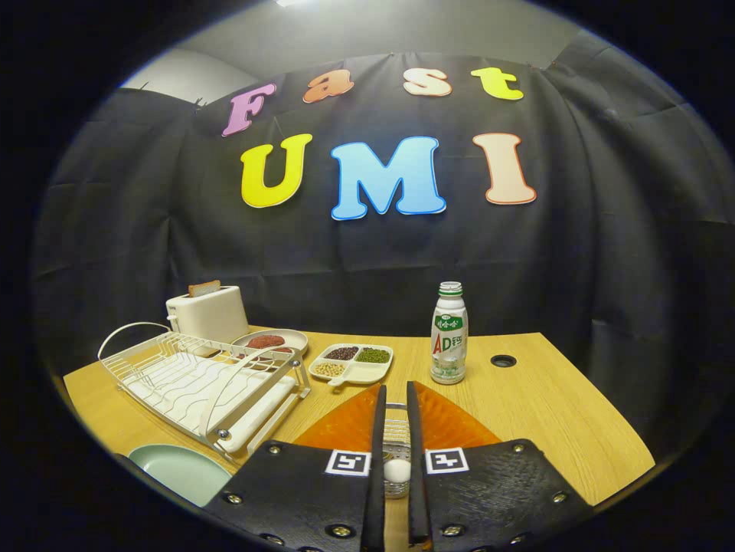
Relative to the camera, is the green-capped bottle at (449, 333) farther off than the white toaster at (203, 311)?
no
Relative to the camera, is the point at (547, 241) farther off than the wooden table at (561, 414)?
yes
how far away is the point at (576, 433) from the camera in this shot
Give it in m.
0.166
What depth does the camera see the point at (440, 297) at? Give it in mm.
384
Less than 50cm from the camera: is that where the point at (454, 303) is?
yes
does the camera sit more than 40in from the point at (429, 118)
no
